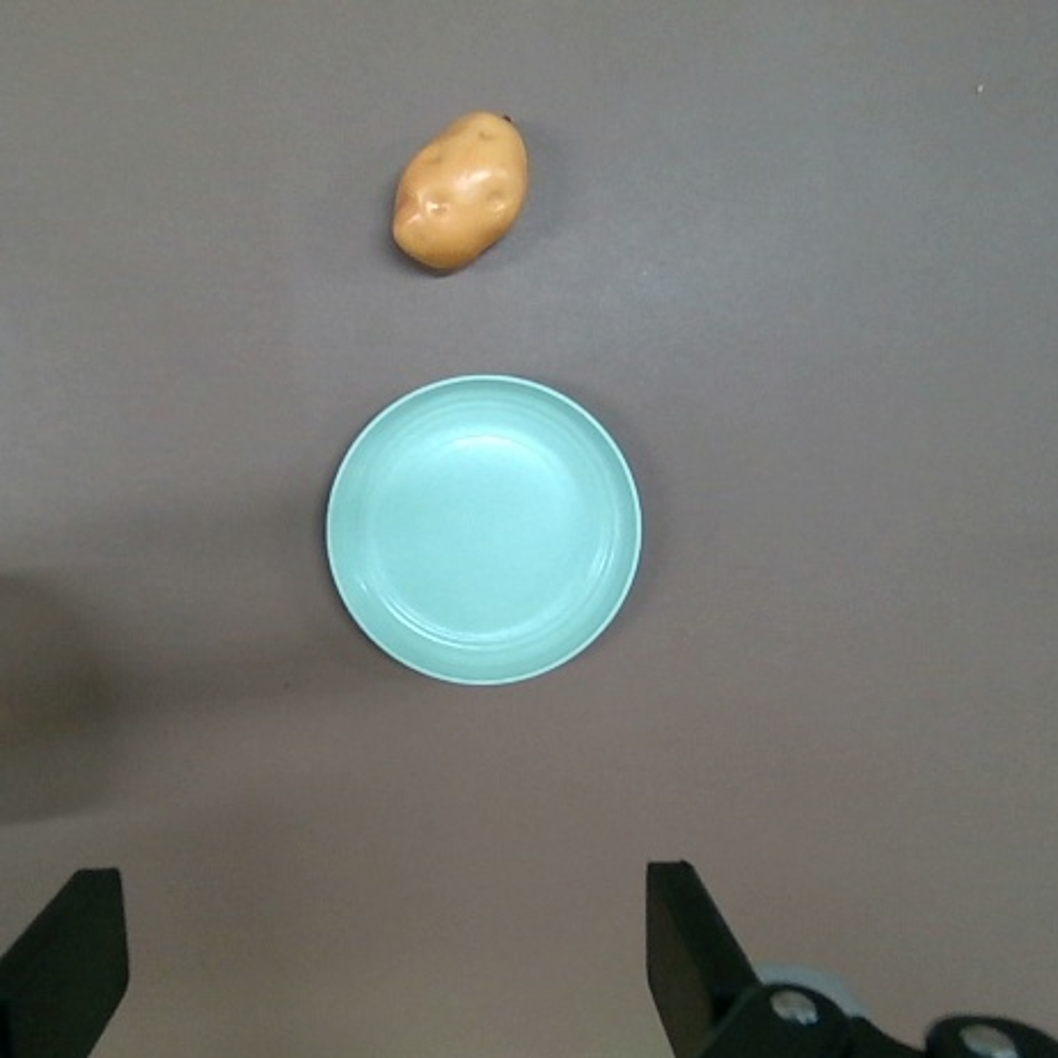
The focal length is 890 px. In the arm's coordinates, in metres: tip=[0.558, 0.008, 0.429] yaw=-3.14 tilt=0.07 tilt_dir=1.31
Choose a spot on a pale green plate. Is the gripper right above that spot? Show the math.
Pale green plate: pixel (484, 532)
Where the gripper would land: (449, 504)
Error right in the image ≈ 0.022 m
Error up in the image ≈ -0.018 m
Image right, in the arm's axes = (cos(yaw), sin(yaw)) = (cos(-3.14), sin(-3.14)) = (-1.000, -0.002)
Image up, in the arm's axes = (-sin(yaw), cos(yaw)) = (0.002, -1.000)
Move = error right × image right + error up × image up = 0.022 × (-1.000, -0.002) + (-0.018) × (0.002, -1.000) = (-0.022, 0.018) m
New position = tip + move = (0.558, 0.008) + (-0.022, 0.018) = (0.536, 0.026) m
Length of the move = √((-0.022)² + 0.018²) = 0.028 m
Lined up (within 0.02 m)? 0.028 ≥ 0.02, so no
